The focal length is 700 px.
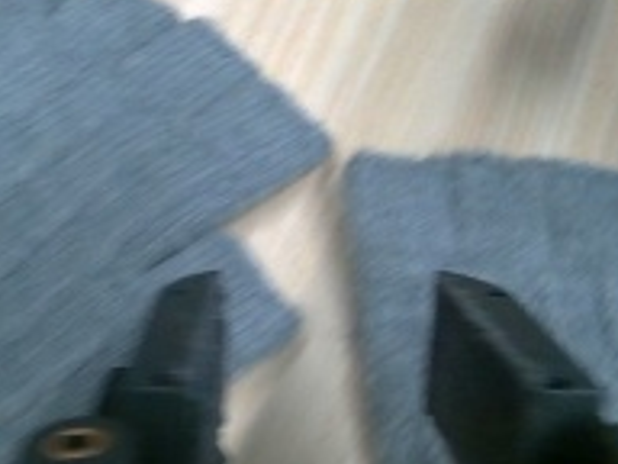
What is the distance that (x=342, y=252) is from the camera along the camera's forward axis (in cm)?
15.3

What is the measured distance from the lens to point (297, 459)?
0.425 feet

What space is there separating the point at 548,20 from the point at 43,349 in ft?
0.52

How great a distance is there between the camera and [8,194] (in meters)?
0.13

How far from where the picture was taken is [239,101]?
0.16 meters

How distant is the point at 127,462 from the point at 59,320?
6.7 cm

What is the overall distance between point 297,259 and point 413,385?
0.04 m

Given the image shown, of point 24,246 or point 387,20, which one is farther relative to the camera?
point 387,20

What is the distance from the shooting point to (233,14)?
183 mm

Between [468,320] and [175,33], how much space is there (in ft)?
0.37

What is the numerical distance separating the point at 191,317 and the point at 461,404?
0.117ft

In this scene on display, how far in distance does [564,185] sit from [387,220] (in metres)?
0.04

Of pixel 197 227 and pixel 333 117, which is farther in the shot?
pixel 333 117

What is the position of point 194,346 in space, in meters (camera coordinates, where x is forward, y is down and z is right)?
(0.080, 0.013, -0.013)

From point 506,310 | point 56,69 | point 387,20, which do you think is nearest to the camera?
point 506,310

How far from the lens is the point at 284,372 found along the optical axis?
0.451ft

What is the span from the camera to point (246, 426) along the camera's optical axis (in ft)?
0.43

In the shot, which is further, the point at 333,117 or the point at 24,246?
the point at 333,117

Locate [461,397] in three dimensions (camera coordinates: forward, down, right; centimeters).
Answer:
(8.7, 2.1, 1.9)

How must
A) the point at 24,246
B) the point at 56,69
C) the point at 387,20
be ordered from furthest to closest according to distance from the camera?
the point at 387,20, the point at 56,69, the point at 24,246

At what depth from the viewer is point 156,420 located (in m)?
0.07

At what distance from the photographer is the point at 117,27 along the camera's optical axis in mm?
164

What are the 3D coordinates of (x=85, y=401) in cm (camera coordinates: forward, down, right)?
(11.6, 2.9, -3.8)
